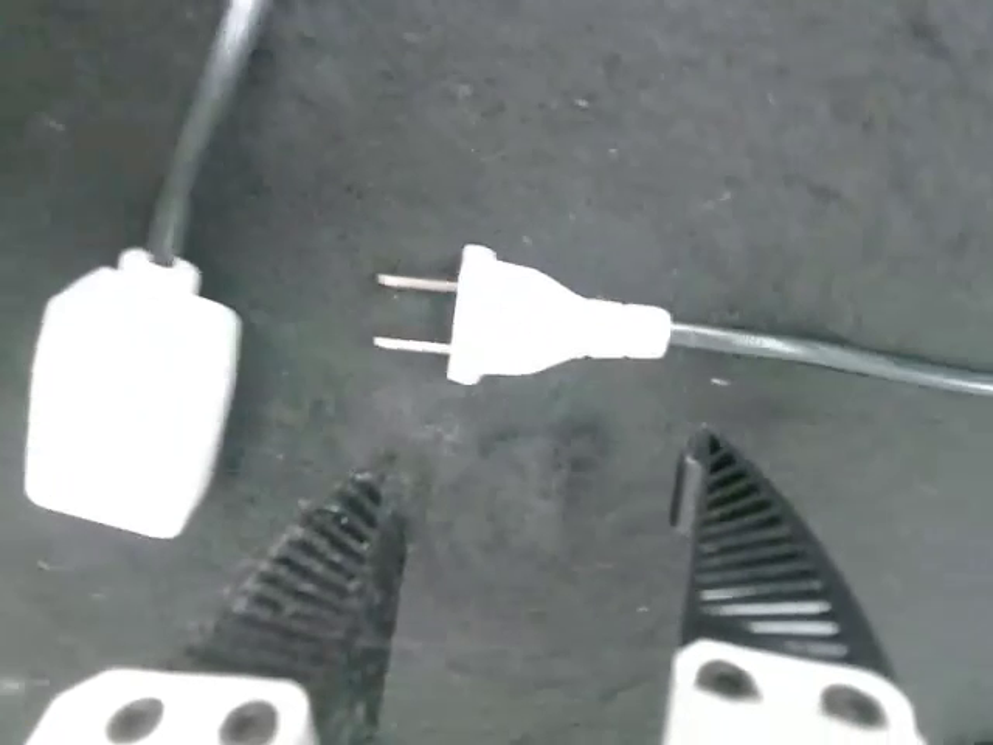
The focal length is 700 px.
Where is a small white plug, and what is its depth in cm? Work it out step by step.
Pixel: (518, 325)
Endpoints: (501, 374), (537, 270)
Span in the image = √((537 − 501)² + (374 − 270)²) = 110 px
Actual span ≈ 2.2 cm
Depth = focal length × actual span ÷ span in the image = 700 × 2.2 ÷ 110 = 14.0 cm
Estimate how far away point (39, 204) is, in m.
0.131
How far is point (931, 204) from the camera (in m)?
0.128
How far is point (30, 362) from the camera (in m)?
0.147
